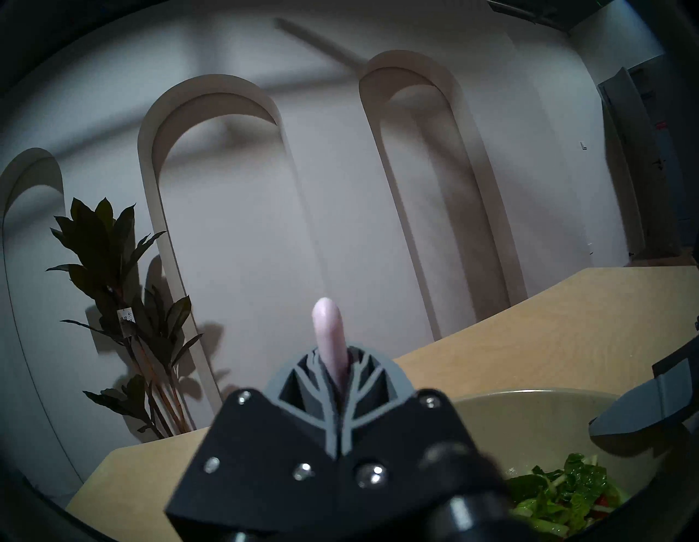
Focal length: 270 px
Prompt: Depth of the point at (488, 63) from the viewer? Answer in m.
Response: 1.92 m

Prompt: What's the distance from my viewpoint to the point at (434, 108)? Answer in m.
Response: 2.02 m

Prompt: Given the point at (530, 461) and the point at (536, 273), return the one closer to the camera.
Response: the point at (530, 461)

Prompt: Determine the distance from the point at (488, 63) to the point at (434, 108). Answer in m.
Response: 0.67 m

